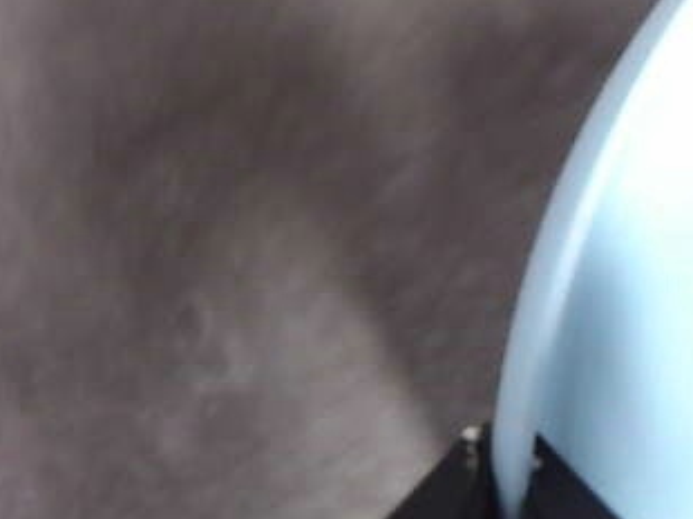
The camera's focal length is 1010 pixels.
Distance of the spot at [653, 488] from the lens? 15.0 cm
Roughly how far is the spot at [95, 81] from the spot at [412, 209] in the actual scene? 7.7 cm
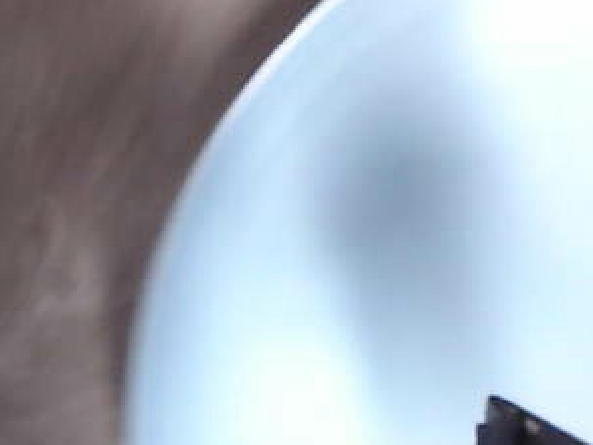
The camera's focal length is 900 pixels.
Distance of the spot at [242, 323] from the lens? 17.1 cm
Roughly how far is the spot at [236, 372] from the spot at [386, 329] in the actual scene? 3.2 cm
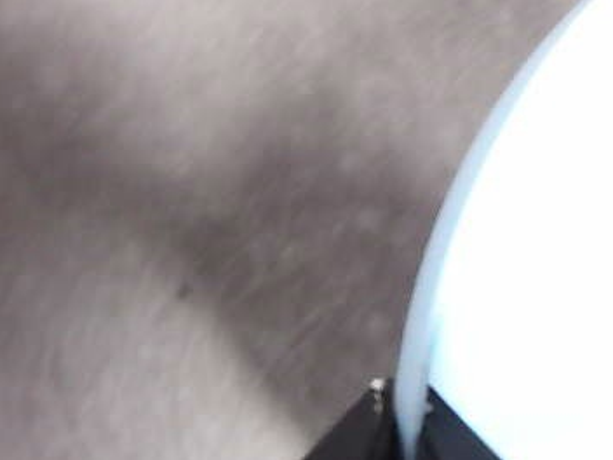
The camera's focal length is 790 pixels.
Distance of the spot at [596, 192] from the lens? 15.3 cm
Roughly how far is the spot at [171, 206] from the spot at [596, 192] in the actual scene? 14.7 cm
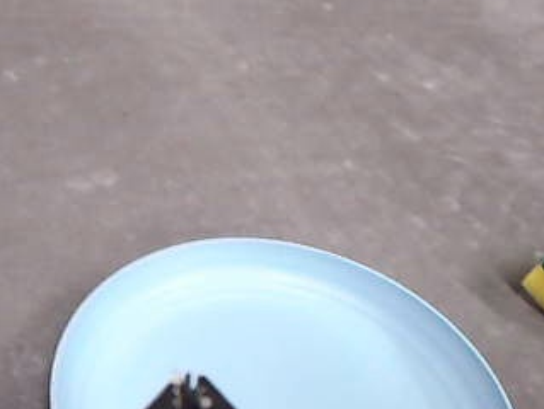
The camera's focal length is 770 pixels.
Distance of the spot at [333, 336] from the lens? 39.2 cm
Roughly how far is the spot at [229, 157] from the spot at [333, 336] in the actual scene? 17.1 cm
